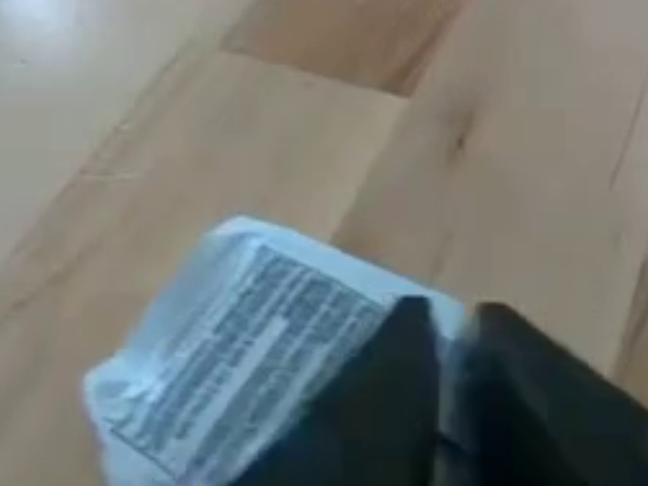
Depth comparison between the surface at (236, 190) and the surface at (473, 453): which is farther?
the surface at (236, 190)
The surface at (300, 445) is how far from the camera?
7.0 cm
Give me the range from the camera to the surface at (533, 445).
7.7 cm
